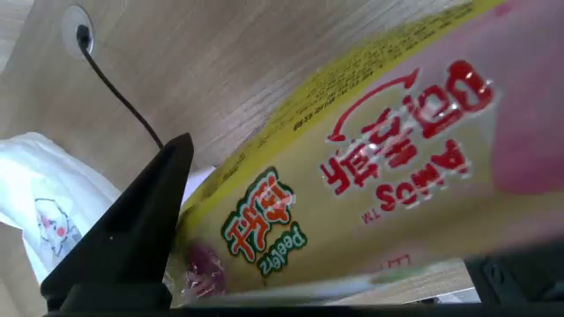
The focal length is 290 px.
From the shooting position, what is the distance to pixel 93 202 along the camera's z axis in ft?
1.01

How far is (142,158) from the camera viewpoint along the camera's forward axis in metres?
0.28

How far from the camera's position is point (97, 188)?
31.5cm

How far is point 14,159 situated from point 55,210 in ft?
0.29

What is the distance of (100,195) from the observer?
31.1 centimetres

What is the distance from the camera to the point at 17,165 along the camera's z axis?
0.33 meters

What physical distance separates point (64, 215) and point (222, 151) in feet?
0.71

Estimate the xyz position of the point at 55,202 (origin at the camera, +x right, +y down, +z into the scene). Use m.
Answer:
(-0.255, 0.053, 0.319)

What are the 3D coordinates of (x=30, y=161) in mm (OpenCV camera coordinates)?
(-295, 8, 333)

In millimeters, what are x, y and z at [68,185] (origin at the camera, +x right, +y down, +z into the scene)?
(-239, 34, 317)

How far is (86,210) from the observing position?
306 millimetres

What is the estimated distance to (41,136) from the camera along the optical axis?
0.35 metres

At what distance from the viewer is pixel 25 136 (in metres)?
0.35

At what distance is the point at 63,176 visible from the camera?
0.32 meters
